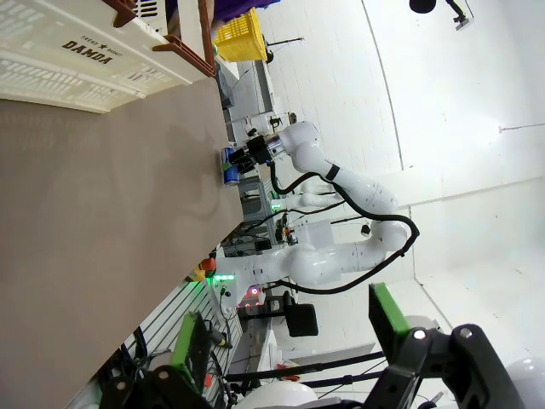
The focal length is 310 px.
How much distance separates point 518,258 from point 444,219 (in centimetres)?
154.6

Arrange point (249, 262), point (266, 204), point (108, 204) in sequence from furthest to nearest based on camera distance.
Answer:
point (266, 204)
point (249, 262)
point (108, 204)

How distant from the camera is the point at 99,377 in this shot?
1.451 ft

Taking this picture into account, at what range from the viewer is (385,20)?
3857mm

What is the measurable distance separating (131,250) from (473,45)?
5.41 meters

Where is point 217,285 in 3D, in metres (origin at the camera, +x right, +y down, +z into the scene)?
(-0.230, 0.241, 1.112)

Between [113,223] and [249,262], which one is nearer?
[113,223]

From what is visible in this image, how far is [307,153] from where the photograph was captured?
976mm

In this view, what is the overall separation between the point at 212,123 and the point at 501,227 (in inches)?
208.65

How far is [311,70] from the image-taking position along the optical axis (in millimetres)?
4345

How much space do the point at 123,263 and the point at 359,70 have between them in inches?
184.58

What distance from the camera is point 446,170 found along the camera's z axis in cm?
440.0

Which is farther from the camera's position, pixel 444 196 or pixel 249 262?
pixel 444 196

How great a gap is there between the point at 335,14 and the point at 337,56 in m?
0.71

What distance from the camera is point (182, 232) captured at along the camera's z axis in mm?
703

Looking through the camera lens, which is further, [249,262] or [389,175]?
[389,175]

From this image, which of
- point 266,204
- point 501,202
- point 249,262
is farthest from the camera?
point 501,202

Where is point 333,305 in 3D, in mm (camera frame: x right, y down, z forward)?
(901, 1406, 4940)

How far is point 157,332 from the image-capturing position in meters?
0.71

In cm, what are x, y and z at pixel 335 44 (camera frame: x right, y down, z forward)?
(85.5, -270.8, 414.3)

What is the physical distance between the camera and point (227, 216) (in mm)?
1104

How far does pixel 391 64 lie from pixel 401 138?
1.18 metres

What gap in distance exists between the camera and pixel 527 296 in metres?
3.13
